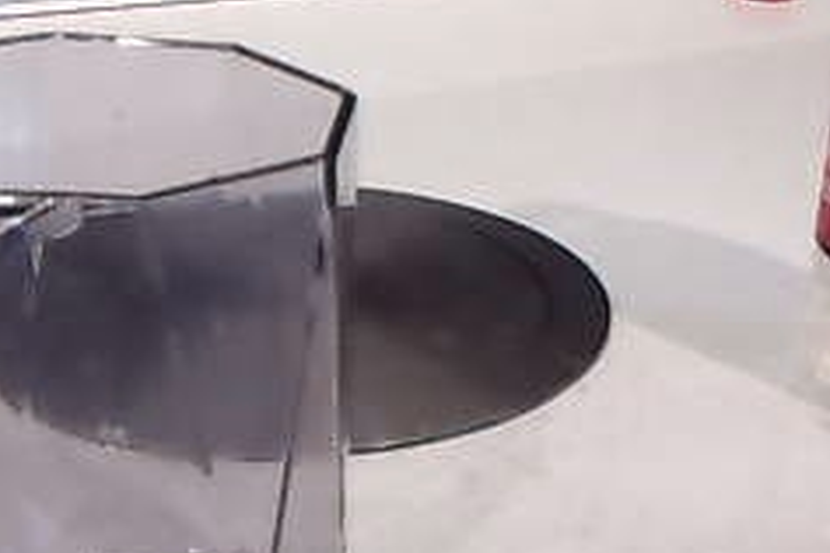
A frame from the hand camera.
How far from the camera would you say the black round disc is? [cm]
about 42.7 centimetres
